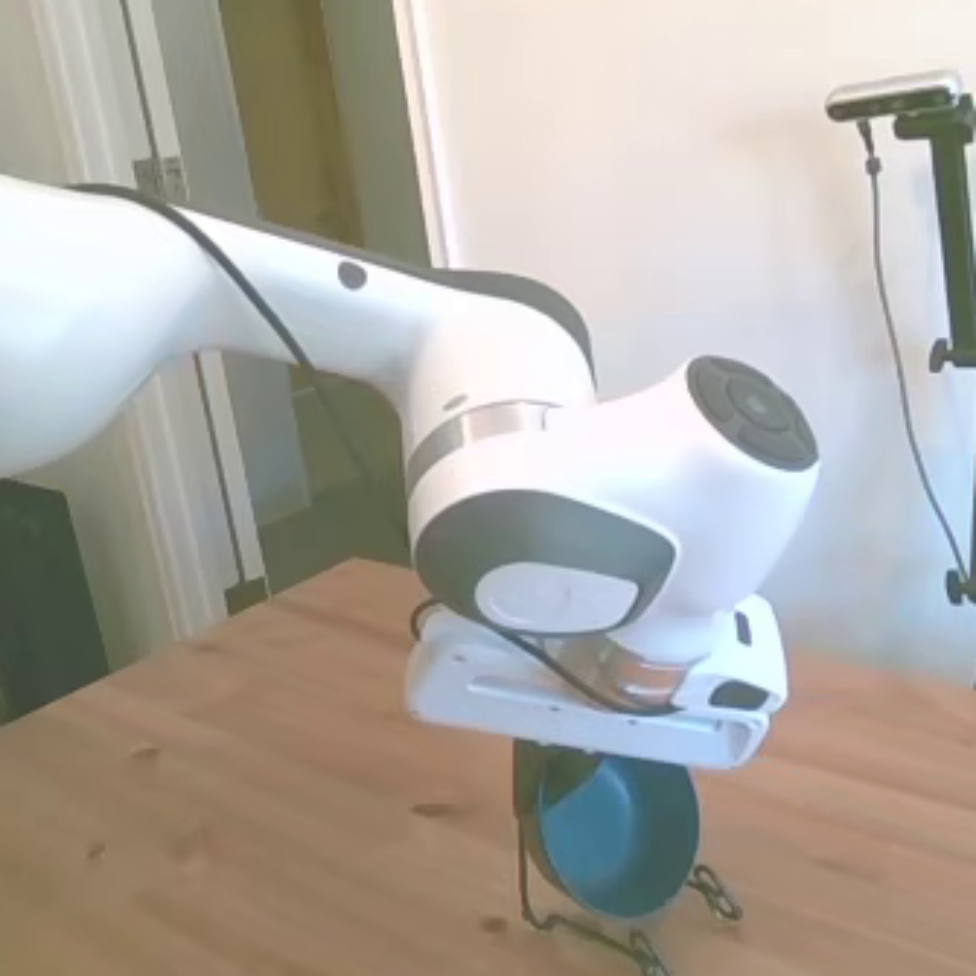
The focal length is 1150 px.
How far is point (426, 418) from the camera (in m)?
0.511
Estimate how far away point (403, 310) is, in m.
0.534
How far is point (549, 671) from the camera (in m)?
0.593
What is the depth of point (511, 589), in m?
0.479
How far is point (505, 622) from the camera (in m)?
0.491
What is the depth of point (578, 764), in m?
0.664
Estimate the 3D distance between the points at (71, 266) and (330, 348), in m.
0.158
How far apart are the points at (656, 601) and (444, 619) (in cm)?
12.5
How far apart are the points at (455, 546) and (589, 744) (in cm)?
22.0
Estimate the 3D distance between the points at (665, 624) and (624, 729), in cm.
12.1
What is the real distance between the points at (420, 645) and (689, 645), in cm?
15.3
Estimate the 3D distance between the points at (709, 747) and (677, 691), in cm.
8.9
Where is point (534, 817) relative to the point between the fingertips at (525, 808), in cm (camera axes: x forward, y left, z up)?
-1.4, -0.5, -0.1
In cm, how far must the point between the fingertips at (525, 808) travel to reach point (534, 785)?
4.6
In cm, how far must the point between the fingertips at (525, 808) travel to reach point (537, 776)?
5.6
